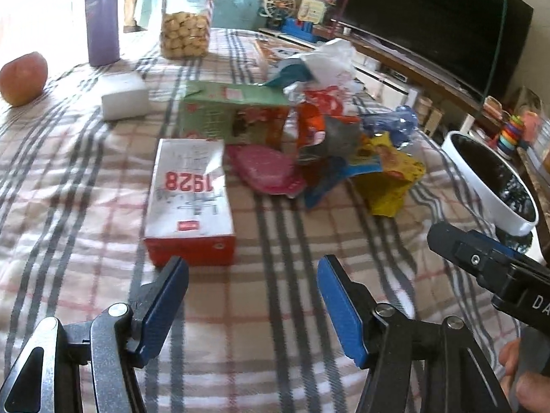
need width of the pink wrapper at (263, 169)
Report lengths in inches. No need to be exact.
About 2 inches
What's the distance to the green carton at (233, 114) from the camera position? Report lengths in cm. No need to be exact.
About 19 centimeters
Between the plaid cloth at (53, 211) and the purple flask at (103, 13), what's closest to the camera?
The plaid cloth
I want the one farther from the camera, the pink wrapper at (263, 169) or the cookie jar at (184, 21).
The cookie jar
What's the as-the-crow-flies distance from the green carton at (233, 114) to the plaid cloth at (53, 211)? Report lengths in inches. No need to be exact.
About 6 inches
